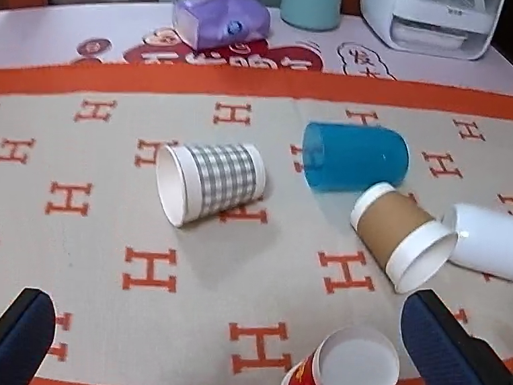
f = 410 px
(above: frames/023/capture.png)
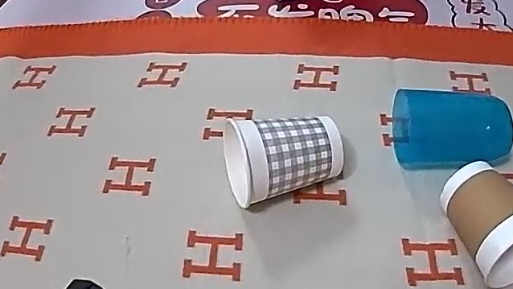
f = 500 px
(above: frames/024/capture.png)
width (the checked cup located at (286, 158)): 6cm
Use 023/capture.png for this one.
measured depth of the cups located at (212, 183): 35cm
